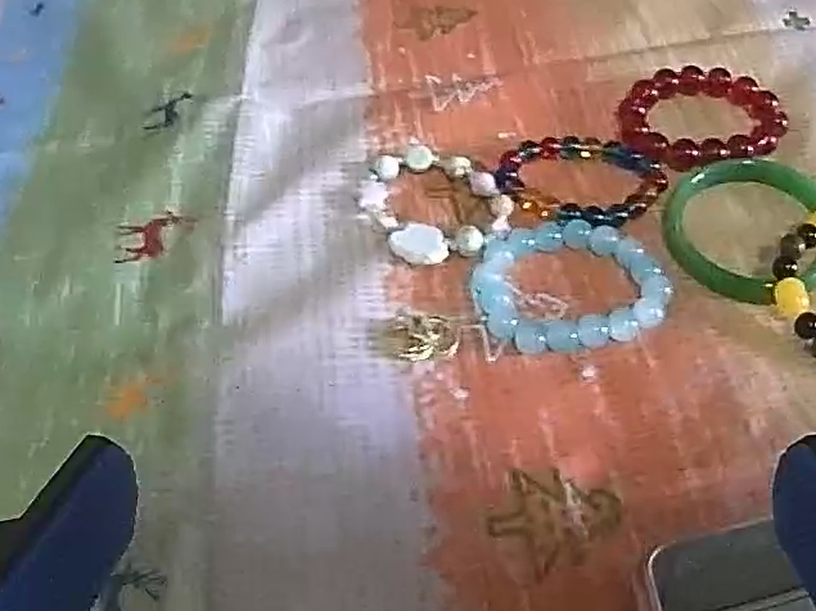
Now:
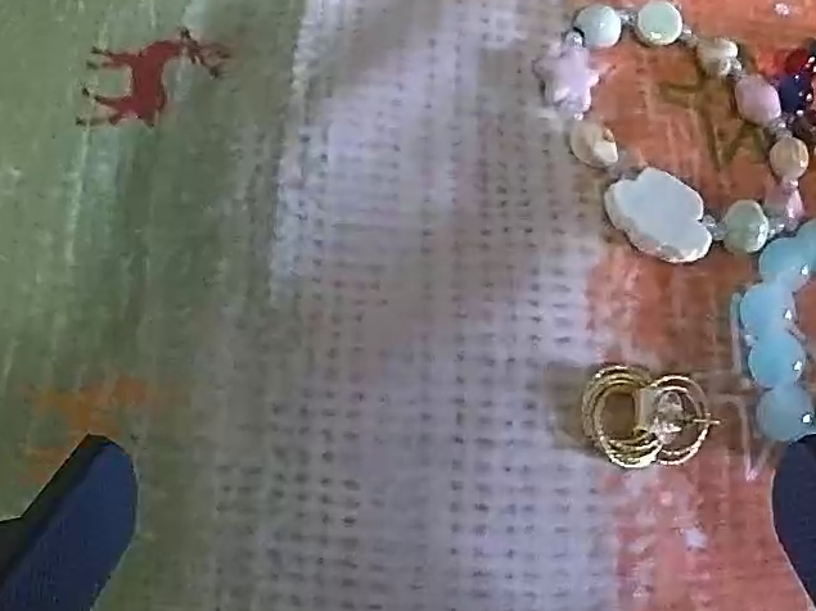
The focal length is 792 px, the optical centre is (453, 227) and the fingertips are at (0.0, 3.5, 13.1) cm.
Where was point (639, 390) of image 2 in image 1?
[414, 326]
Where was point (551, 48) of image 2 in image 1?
[361, 183]
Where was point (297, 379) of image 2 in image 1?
[238, 353]
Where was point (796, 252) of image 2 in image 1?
[503, 248]
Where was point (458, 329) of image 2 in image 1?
[315, 315]
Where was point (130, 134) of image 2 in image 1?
[146, 263]
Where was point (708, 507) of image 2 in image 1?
[466, 377]
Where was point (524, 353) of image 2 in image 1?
[350, 317]
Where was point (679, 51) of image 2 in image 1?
[435, 171]
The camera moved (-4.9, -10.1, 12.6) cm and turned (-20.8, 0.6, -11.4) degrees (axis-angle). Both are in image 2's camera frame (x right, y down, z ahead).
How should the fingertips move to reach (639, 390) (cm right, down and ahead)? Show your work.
Same point in image 1: (414, 326)
Lens distortion: small
Corrected for the turn = (414, 326) rotated by (20.8, -0.6, 11.4) degrees = (415, 25)
Disparity in y = 25 − 390 = -365 px
Pixels from centre = 25 − 227 = -202 px
Depth = (focal length × move down − pixels from centre × move ahead) / disparity = (792 × (-10.1) − (-202) × 12.6) / (-365) = (-7999.2 − (-2545.2)) / (-365) = -5454 / (-365) = 14.9 cm
Right of the camera ≈ 3.6 cm
Down from the camera ≈ 3.2 cm
Offset = (right, down, depth) − fingertips = (3.6, 3.2, 14.9) − (0.0, 3.5, 13.1) = (3.6, -0.3, 1.8) cm
Is that point where the fingertips would close? no
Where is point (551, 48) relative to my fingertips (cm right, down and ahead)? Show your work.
Same point in image 1: (361, 183)
Lens distortion: small
Corrected for the turn = (361, 183) rotated by (20.8, -0.6, 11.4) degrees = (385, -144)
Disparity in y = -144 − 48 = -192 px
Pixels from centre = -144 − 227 = -371 px
Depth = (focal length × move down − pixels from centre × move ahead) / disparity = (792 × (-10.1) − (-371) × 12.6) / (-192) = (-7999.2 − (-4674.6)) / (-192) = -3324.6 / (-192) = 17.3 cm
Right of the camera = (x − centre x) × depth / focal length = (551 − 453) × 17.3 / 792 = 2.1 cm
Down from the camera = (y − centre y) × depth / focal length = (48 − 227) × 17.3 / 792 = -3.9 cm
Offset = (right, down, depth) − fingertips = (2.1, -3.9, 17.3) − (0.0, 3.5, 13.1) = (2.1, -7.4, 4.2) cm
Is that point where the fingertips would close? no
